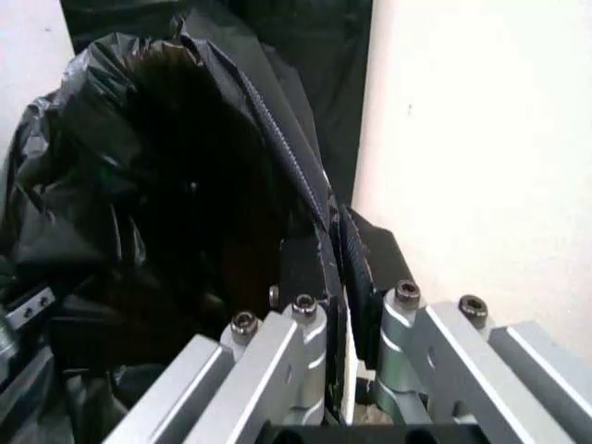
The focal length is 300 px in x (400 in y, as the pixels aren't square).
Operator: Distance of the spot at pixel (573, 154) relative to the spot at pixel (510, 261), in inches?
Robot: Roughly 4.7 in.
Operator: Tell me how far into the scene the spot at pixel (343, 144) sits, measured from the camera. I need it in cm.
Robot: Roughly 35.7 cm.
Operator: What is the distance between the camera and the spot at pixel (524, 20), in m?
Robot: Roughly 0.288 m.
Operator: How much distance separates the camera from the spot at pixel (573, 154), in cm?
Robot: Roughly 32.7 cm.
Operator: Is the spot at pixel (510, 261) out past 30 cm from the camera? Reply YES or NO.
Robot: YES.
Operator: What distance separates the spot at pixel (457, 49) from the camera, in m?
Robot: Roughly 0.311 m.
